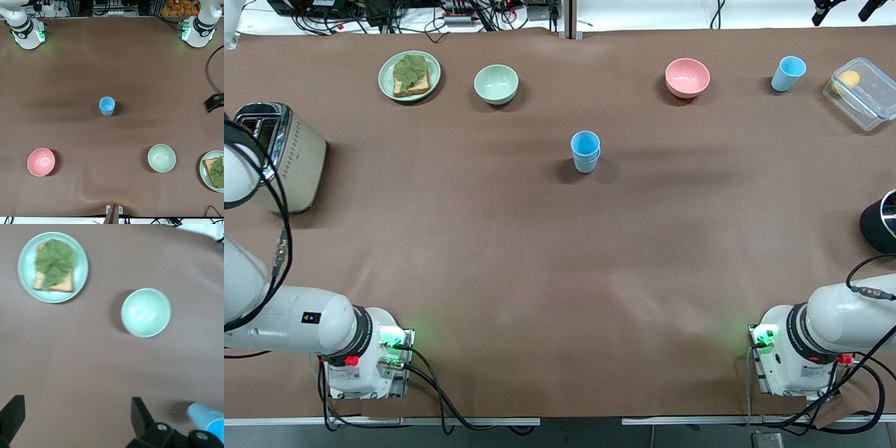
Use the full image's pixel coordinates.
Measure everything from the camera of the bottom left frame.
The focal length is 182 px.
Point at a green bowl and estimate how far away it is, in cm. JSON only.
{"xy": [145, 312], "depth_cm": 54.6}
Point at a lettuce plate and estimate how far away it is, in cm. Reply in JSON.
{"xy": [53, 266], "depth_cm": 50.4}
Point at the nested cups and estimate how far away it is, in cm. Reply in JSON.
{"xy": [214, 424], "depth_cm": 48.9}
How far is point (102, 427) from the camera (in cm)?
59.9
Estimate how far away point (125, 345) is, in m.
0.569
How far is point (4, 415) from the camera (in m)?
0.117
